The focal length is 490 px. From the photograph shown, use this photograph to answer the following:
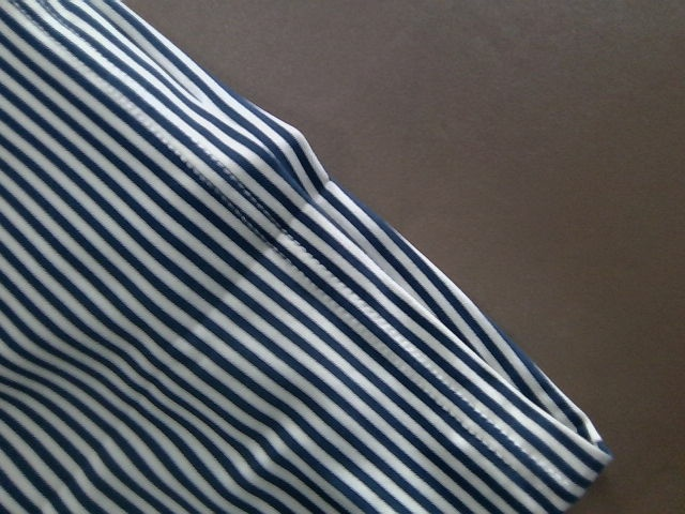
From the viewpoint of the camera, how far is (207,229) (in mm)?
154

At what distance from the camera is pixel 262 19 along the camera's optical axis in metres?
0.171

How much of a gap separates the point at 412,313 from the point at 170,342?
0.251 feet

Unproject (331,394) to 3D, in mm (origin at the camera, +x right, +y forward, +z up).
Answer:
(-4, 154, -43)

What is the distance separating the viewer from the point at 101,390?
0.158 meters

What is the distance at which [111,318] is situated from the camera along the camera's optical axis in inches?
5.97

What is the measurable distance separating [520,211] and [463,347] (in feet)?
0.167

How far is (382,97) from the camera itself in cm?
17.1

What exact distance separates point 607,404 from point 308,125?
13.8cm

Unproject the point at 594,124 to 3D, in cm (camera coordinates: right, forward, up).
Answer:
(8.8, 17.3, 4.6)

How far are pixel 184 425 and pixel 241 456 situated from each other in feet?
0.068

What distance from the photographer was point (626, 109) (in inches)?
6.84

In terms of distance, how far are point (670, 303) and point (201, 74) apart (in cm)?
17.8

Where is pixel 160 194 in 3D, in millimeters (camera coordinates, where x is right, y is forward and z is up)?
(-57, 154, 19)

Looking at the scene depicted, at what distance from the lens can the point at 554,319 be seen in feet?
0.549

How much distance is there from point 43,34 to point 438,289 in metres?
0.153

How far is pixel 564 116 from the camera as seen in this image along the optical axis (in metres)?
0.173

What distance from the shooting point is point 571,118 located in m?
0.173
